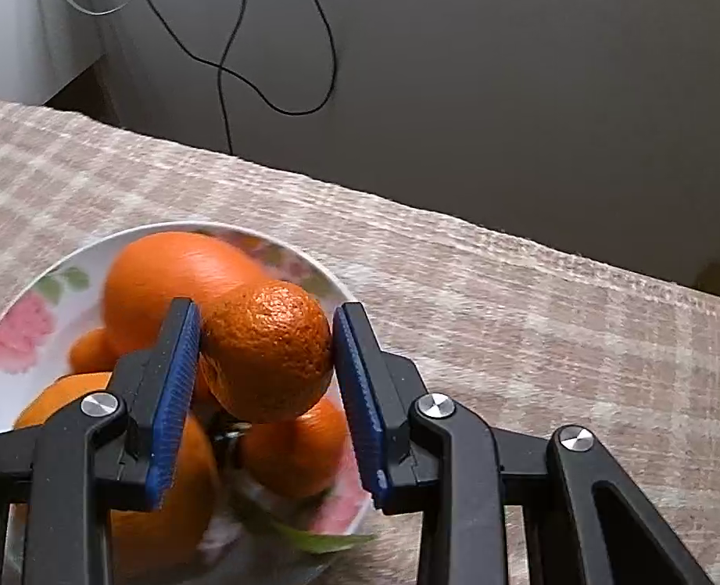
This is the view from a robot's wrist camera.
Out of point <8, 394> and point <515, 480>, which is closer in? point <515, 480>
Estimate how far from the lens point <297, 515> is. Use centimetres. 16.0 centimetres
how far away is point <578, 144> from the camera in this shot
Use centimetres. 50.0 centimetres
